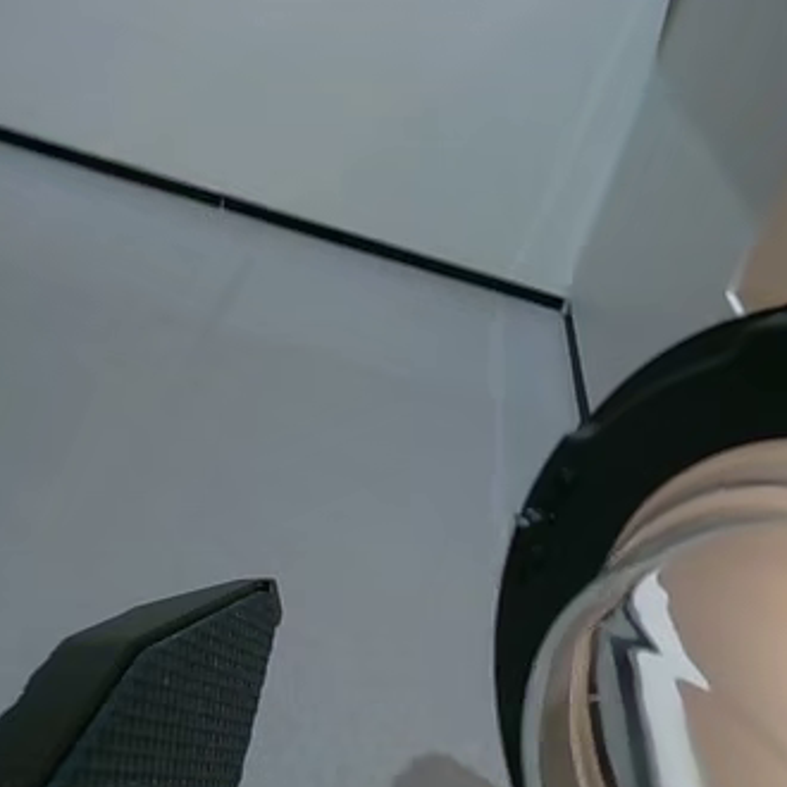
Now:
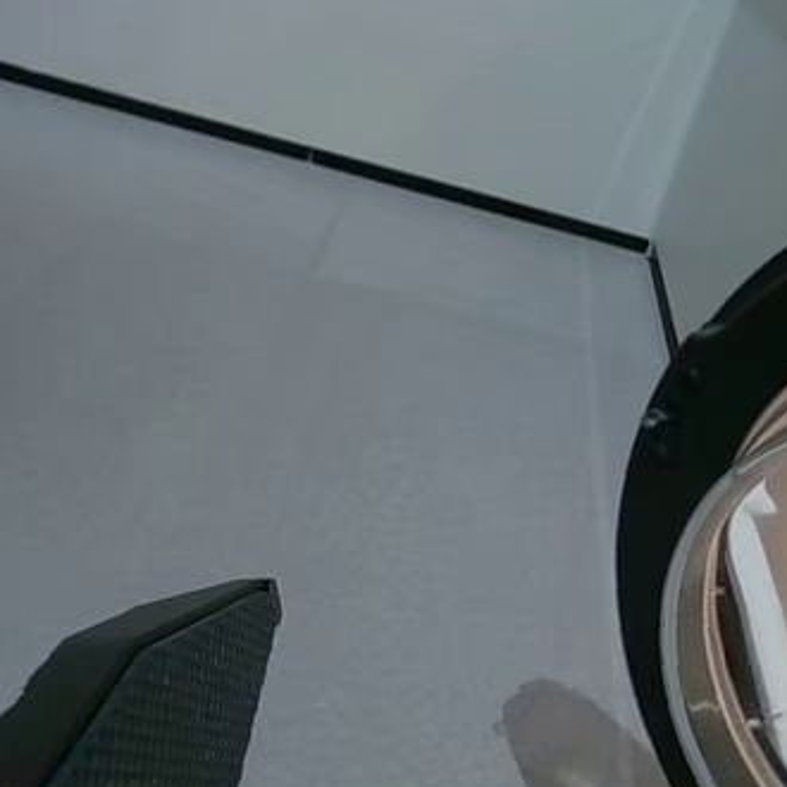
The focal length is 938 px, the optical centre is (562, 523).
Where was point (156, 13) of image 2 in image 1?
[64, 55]
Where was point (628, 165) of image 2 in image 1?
[543, 225]
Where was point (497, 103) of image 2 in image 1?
[413, 160]
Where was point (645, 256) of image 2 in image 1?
[560, 314]
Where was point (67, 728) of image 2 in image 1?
on the gripper
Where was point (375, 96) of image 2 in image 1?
[290, 147]
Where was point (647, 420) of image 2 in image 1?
[522, 520]
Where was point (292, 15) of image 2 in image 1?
[206, 64]
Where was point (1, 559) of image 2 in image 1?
out of view
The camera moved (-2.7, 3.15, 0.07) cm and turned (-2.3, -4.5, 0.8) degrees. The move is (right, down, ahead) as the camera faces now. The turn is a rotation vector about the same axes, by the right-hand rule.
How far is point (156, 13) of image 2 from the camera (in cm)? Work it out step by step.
In image 1: (64, 55)
Lens distortion: too large to triangulate
Depth by eye ≈ 147.1 cm
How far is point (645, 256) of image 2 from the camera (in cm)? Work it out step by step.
In image 1: (560, 314)
Lens distortion: small
Corrected for the turn = (560, 314) rotated by (2.3, 4.5, -0.8) degrees = (631, 273)
Parallax in y = 273 - 256 = 17 px
Pixels from centre = 273 - 523 = -250 px
Depth = (focal length · move down - pixels from centre · move ahead) / parallax = (938 · 3.15 - (-250) · 0.07) / 17 = (2954.7 - (-17.5)) / 17 = 2972.2 / 17 = 174.8 cm
